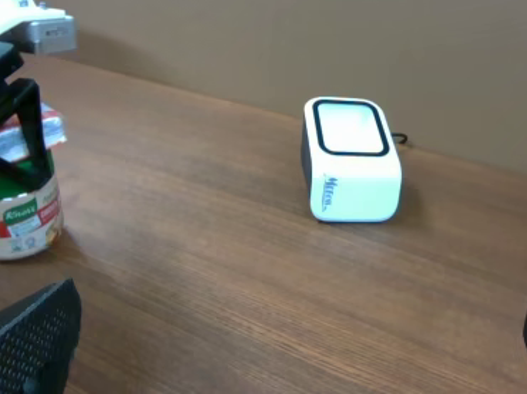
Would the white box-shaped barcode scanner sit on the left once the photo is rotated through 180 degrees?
yes

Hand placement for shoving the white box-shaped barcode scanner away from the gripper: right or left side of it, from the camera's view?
left

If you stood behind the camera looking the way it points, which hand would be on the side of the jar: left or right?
left

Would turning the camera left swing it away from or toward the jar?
toward

